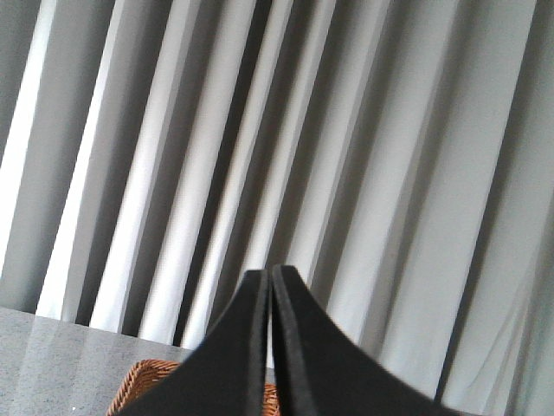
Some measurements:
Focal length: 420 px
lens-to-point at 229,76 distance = 79 centimeters
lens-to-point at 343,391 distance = 6 centimeters
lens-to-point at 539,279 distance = 82 centimeters
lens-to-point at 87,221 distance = 78 centimeters
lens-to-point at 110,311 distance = 79 centimeters
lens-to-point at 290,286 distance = 10 centimeters
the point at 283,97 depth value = 80 centimeters
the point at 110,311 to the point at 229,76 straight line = 49 centimeters
